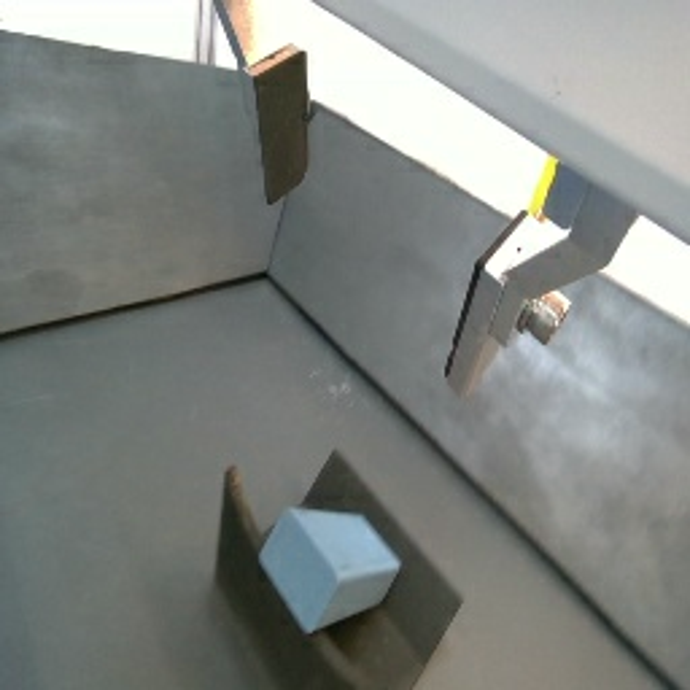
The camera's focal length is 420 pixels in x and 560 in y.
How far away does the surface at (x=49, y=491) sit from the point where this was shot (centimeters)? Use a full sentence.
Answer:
In this image, the depth of the surface at (x=49, y=491) is roughly 28.5 centimeters.
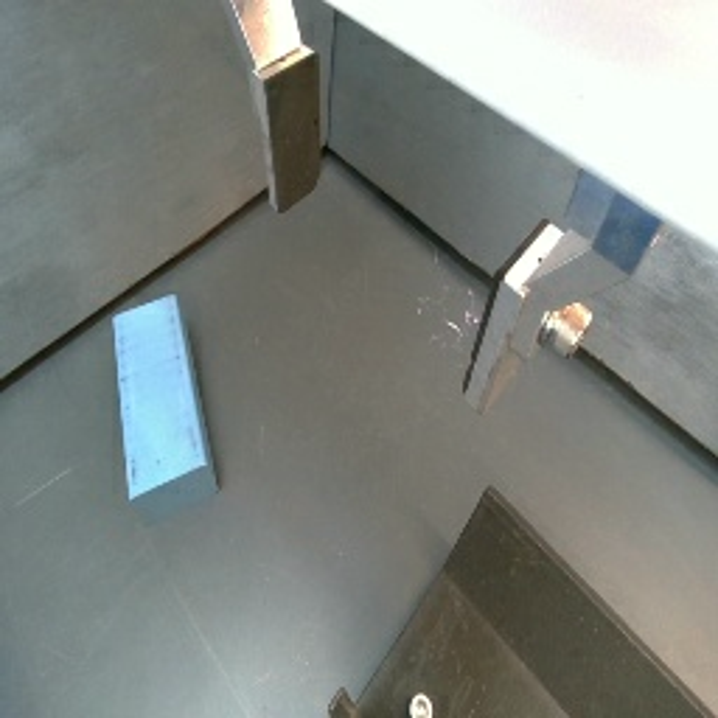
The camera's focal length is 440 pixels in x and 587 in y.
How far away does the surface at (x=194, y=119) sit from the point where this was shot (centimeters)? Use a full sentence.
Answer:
In this image, the depth of the surface at (x=194, y=119) is roughly 32.7 centimeters.
